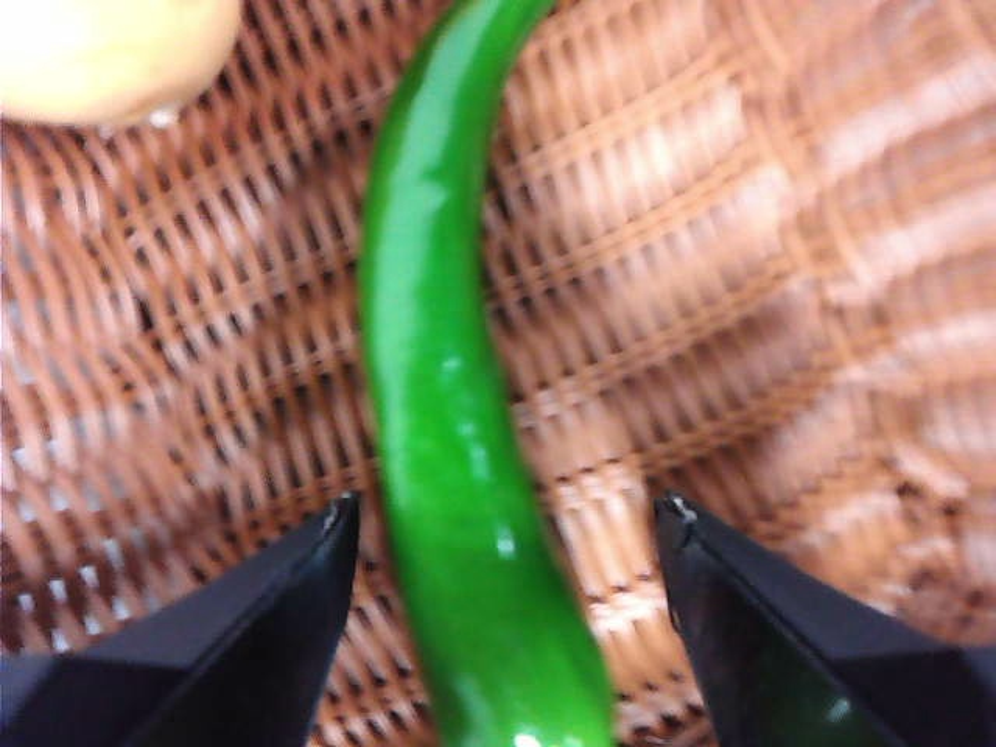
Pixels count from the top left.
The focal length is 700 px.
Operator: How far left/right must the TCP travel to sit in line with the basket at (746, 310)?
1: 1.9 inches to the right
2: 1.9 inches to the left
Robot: 1: 1.9 inches to the right
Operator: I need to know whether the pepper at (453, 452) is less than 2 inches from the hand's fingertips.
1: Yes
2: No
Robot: 1: Yes
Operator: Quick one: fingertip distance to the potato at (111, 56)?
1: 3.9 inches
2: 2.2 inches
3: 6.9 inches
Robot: 1: 3.9 inches
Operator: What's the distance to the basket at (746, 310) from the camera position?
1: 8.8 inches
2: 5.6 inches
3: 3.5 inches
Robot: 2: 5.6 inches
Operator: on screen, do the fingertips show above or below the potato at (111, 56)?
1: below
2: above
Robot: 1: below
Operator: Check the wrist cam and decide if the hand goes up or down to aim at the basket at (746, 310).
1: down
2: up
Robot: 2: up
